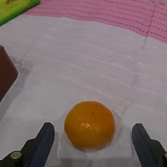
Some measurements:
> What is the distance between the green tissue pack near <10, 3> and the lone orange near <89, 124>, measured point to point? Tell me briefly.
30.7 centimeters or so.
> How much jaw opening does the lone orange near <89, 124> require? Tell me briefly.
4.0 centimeters or so.
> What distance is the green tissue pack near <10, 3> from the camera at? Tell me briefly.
Close to 25.1 centimeters.
